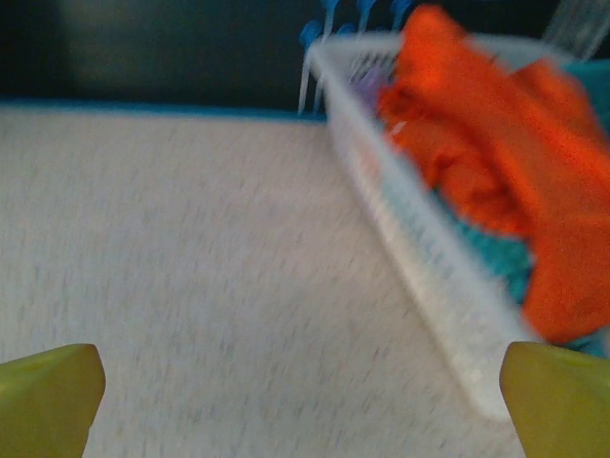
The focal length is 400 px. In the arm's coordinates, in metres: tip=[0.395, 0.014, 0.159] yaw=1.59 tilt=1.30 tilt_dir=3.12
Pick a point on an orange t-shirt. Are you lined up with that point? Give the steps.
Orange t-shirt: pixel (489, 140)
Where the gripper would land if lowered vertically: below the picture
Offset right in the picture ≈ 0.127 m
Offset up in the picture ≈ 0.177 m
Picture right, in the arm's axes = (cos(yaw), sin(yaw)) = (cos(1.59), sin(1.59)) = (-0.019, 1.000)
Picture up, in the arm's axes = (-sin(yaw), cos(yaw)) = (-1.000, -0.019)
Move = offset right · picture right + offset up · picture up = 0.127 · (-0.019, 1.000) + 0.177 · (-1.000, -0.019) = (-0.179, 0.124) m
New position = tip + move = (0.395, 0.014) + (-0.179, 0.124) = (0.216, 0.138) m
Distance to move = √((-0.179)² + 0.124²) = 0.218 m
Lined up (within 0.02 m)? 0.218 ≥ 0.02, so no
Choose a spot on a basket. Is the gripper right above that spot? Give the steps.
Basket: pixel (417, 243)
Where the gripper would land if lowered vertically: below the picture
Offset right in the picture ≈ 0.088 m
Offset up in the picture ≈ 0.135 m
Picture right, in the arm's axes = (cos(yaw), sin(yaw)) = (cos(1.59), sin(1.59)) = (-0.019, 1.000)
Picture up, in the arm's axes = (-sin(yaw), cos(yaw)) = (-1.000, -0.019)
Move = offset right · picture right + offset up · picture up = 0.088 · (-0.019, 1.000) + 0.135 · (-1.000, -0.019) = (-0.137, 0.085) m
New position = tip + move = (0.395, 0.014) + (-0.137, 0.085) = (0.258, 0.099) m
Distance to move = √((-0.137)² + 0.085²) = 0.161 m
Lined up (within 0.02 m)? 0.161 ≥ 0.02, so no
